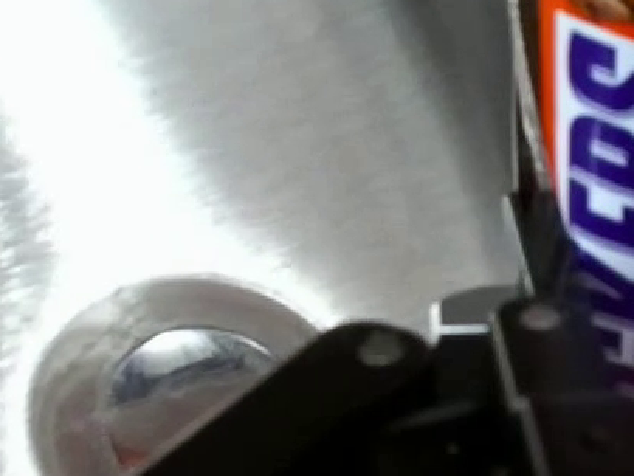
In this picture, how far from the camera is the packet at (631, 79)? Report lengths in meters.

0.138 m

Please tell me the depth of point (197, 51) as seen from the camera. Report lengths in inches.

7.9 in

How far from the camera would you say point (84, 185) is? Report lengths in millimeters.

215 mm

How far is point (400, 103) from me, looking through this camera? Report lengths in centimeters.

19.9 cm

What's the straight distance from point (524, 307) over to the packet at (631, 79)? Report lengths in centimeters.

3.2 cm

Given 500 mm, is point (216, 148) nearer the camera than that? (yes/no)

Yes

